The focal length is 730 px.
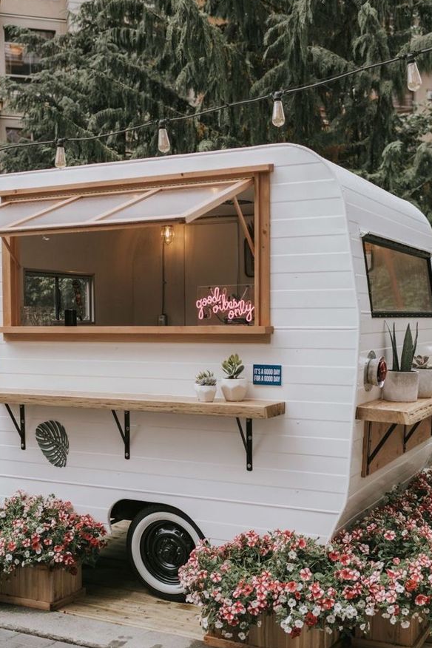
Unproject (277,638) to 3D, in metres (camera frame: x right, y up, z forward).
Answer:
(0.38, -1.97, 4.53)

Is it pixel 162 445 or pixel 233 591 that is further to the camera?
pixel 162 445

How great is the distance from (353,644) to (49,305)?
163 inches

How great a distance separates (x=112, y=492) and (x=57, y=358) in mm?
1168

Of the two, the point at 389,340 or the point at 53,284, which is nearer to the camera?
the point at 389,340

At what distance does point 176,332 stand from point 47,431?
153cm

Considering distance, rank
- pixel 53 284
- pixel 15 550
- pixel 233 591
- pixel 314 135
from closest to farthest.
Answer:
pixel 233 591, pixel 15 550, pixel 53 284, pixel 314 135

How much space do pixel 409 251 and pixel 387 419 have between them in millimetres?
2095

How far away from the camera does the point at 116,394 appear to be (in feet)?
18.2

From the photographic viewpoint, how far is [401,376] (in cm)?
513

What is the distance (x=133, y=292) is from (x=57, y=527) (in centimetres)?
455

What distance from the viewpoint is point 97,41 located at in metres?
12.4

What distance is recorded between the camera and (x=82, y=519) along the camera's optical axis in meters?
5.64

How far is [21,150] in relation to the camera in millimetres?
14545

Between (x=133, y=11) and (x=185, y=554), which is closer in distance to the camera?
(x=185, y=554)

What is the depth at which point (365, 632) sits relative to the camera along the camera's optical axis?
4543 millimetres

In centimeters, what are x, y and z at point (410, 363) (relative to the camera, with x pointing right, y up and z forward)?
(139, -29, 521)

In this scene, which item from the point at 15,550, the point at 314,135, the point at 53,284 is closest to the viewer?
the point at 15,550

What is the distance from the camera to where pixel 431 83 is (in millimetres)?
20818

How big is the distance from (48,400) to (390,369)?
2.60m

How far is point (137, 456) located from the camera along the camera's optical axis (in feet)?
18.2

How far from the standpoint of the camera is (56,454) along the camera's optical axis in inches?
234

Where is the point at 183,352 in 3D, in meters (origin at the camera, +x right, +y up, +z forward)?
(-0.24, -0.21, 5.35)
